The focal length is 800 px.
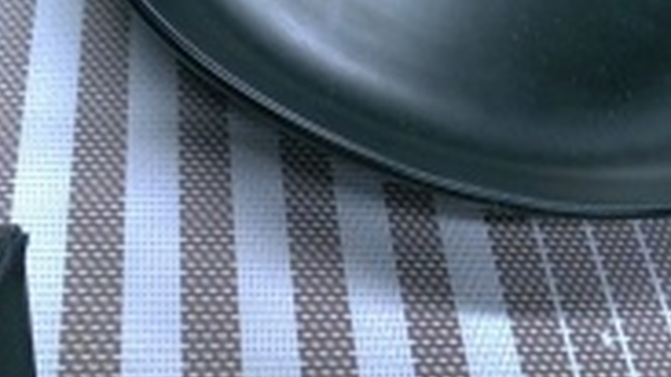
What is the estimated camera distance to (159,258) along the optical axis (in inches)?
6.22

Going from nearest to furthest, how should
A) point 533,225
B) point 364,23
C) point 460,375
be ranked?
point 460,375 < point 533,225 < point 364,23

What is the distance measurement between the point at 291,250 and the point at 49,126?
0.059m

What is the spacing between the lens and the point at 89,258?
15.5cm

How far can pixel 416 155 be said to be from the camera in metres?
0.157

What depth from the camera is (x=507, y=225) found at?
0.181 meters

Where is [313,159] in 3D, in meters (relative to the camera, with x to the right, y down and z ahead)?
(-0.005, -0.006, 0.180)

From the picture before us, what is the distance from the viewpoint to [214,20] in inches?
7.15

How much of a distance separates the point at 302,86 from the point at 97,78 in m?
0.047

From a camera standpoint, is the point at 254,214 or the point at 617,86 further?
the point at 617,86

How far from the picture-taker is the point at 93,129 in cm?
17.2

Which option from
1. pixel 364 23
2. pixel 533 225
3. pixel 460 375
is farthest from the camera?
pixel 364 23

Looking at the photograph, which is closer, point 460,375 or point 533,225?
point 460,375

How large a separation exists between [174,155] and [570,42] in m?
0.107

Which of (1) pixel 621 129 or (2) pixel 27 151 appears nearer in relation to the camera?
(2) pixel 27 151

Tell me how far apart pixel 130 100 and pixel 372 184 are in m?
0.058

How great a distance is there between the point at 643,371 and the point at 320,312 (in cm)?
6.8

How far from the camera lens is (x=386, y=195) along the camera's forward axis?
0.588 feet

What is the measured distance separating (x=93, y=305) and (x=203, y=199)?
1.29 inches

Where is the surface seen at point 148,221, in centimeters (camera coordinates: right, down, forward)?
(-3.9, 0.7, 16.2)

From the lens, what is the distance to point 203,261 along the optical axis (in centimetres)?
16.0

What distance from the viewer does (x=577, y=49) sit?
208 millimetres

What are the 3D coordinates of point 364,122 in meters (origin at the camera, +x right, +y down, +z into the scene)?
(0.006, -0.014, 0.170)
